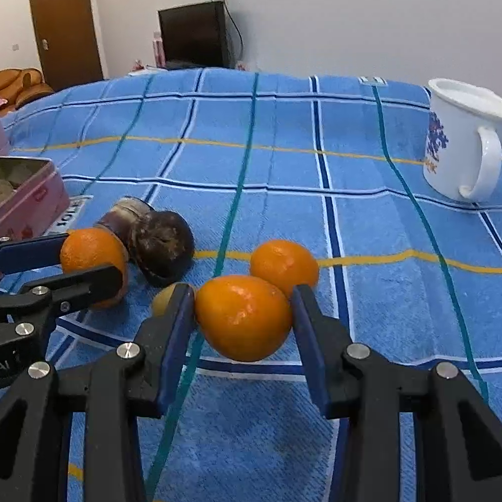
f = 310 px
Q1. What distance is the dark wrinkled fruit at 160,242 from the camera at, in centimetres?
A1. 17.3 centimetres

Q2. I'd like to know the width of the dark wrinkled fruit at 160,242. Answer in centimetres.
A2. 3.9 centimetres

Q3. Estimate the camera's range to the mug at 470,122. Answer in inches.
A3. 7.4 inches

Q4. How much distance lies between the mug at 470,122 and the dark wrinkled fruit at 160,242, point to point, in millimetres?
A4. 249 millimetres

